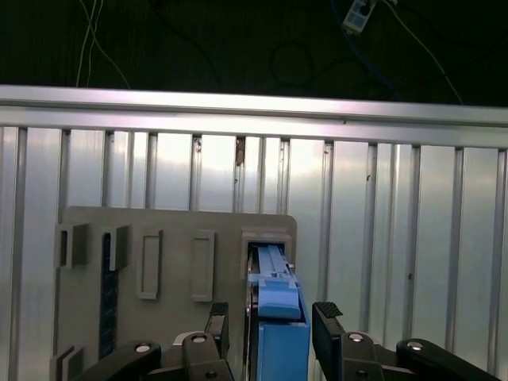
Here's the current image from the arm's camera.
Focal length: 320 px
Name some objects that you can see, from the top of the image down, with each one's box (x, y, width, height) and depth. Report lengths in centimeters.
white power strip: [343, 0, 34, 34]; 108.5 cm
gray plastic holder: [52, 207, 244, 174]; 27.2 cm
dark blue strip: [99, 233, 19, 127]; 25.7 cm

